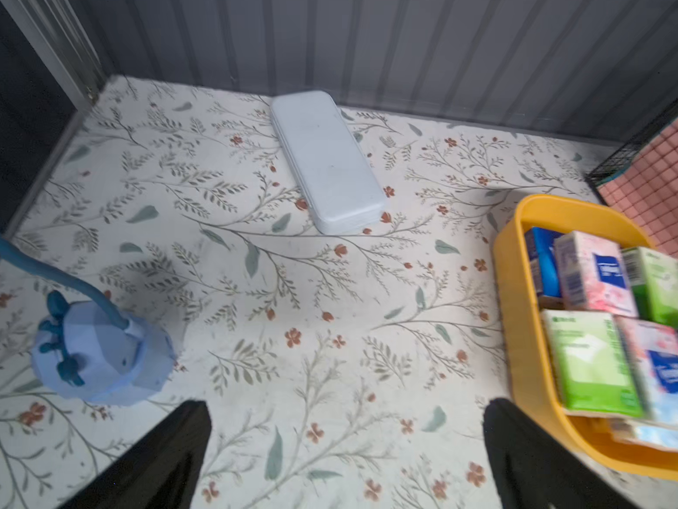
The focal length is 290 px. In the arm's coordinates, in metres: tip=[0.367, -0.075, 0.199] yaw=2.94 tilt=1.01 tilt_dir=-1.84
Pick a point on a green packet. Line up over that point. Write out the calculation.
Green packet: pixel (595, 384)
Going straight down, the gripper lands at: (316, 427)
Offset right in the image ≈ 0.203 m
Offset up in the image ≈ 0.024 m
Image right, in the arm's axes = (cos(yaw), sin(yaw)) = (cos(2.94), sin(2.94)) = (-0.980, 0.200)
Image up, in the arm's axes = (-sin(yaw), cos(yaw)) = (-0.200, -0.980)
Move = offset right × image right + offset up × image up = 0.203 × (-0.980, 0.200) + 0.024 × (-0.200, -0.980) = (-0.204, 0.017) m
New position = tip + move = (0.367, -0.075) + (-0.204, 0.017) = (0.163, -0.058) m
Length of the move = √((-0.204)² + 0.017²) = 0.205 m
Lined up before moving (within 0.02 m)? 0.205 ≥ 0.02, so no
